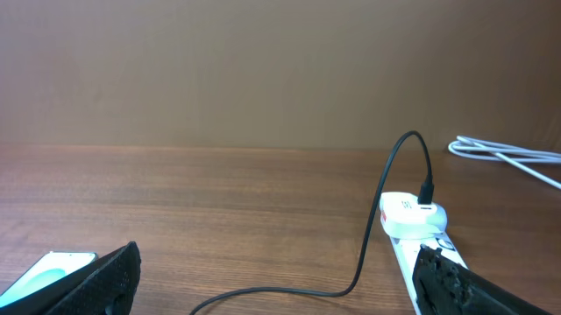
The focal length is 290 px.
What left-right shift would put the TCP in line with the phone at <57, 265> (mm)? 261 mm to the left
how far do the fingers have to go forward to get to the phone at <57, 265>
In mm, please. 175 mm
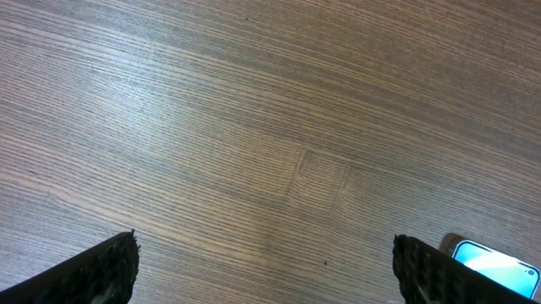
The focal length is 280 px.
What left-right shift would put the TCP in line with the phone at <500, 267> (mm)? 178 mm to the right
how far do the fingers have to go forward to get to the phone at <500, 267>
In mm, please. 79 mm
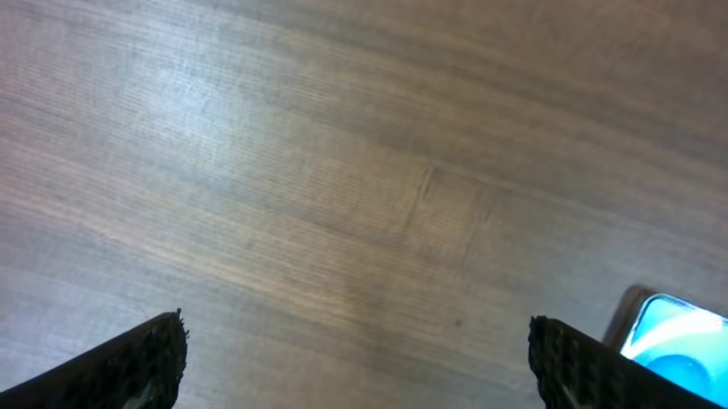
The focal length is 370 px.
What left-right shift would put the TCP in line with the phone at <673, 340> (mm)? 171 mm to the right
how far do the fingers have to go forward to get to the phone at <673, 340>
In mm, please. 78 mm
